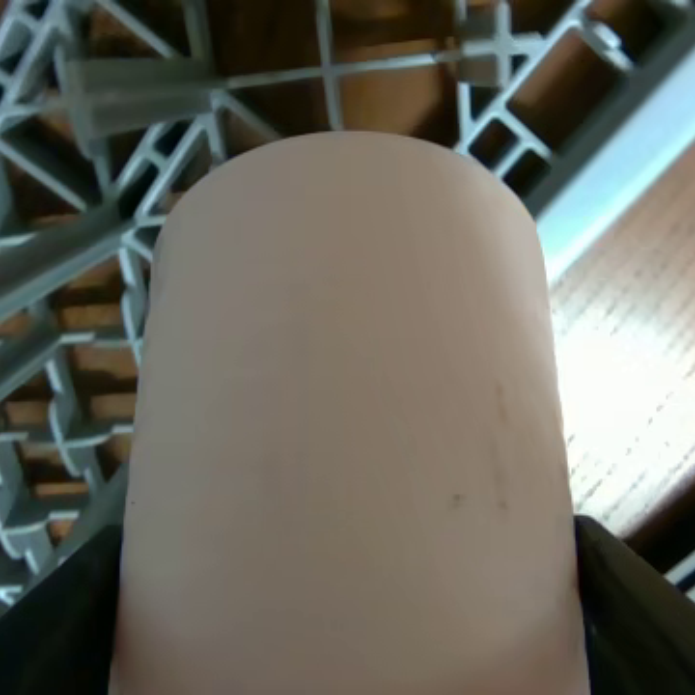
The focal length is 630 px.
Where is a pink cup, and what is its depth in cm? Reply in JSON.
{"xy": [350, 425], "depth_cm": 7.0}
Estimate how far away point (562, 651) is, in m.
0.073
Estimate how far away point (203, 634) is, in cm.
6.5
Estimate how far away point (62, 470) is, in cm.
25.6
